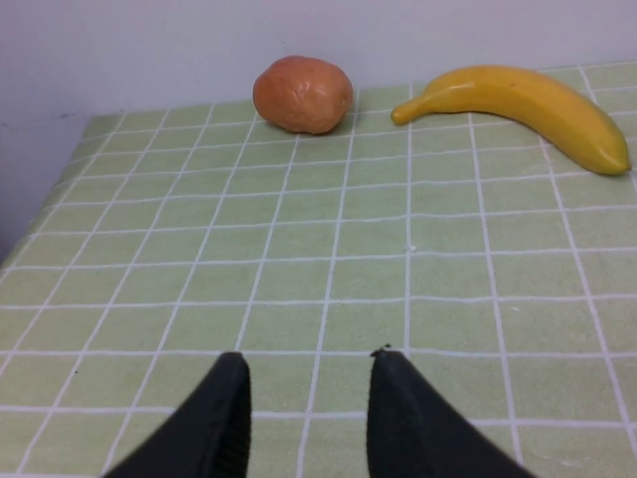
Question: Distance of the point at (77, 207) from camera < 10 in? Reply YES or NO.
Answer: NO.

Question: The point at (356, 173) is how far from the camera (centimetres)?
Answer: Close to 43.6 cm.

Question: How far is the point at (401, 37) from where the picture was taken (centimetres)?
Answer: Approximately 51.2 cm.

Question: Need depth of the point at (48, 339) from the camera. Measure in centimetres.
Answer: 34.7 cm or so.

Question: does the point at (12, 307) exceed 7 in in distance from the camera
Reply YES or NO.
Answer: YES.

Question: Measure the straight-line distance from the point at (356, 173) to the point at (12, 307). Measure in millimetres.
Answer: Just about 247 mm.

